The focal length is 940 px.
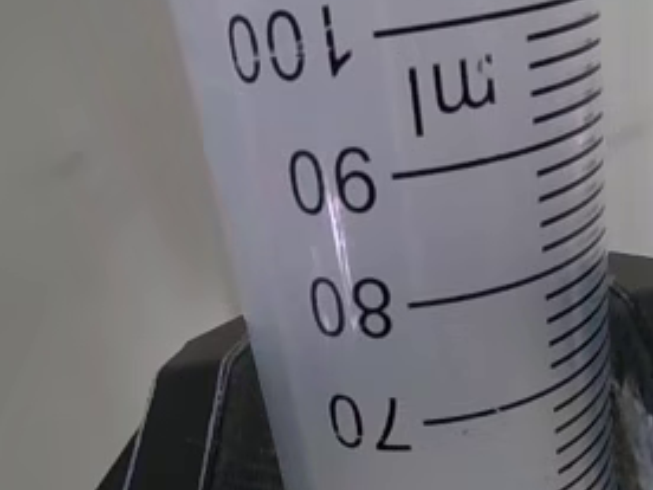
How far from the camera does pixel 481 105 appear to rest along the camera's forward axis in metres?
0.068

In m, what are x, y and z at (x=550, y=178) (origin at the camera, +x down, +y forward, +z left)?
(-0.005, 0.070, -0.017)

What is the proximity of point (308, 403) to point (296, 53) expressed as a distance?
0.028 meters

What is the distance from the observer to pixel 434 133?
0.222ft

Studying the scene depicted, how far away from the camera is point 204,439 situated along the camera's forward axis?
7.0 cm

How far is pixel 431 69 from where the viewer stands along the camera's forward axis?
6.7 cm

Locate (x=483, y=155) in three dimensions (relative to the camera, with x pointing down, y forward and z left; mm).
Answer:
(-7, 68, -12)

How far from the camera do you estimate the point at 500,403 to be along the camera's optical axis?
74 mm

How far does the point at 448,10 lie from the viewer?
66 mm

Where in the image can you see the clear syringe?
(403,171)

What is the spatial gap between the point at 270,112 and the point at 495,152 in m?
0.017

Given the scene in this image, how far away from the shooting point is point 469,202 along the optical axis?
6.9 cm

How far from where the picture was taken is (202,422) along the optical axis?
0.072 m
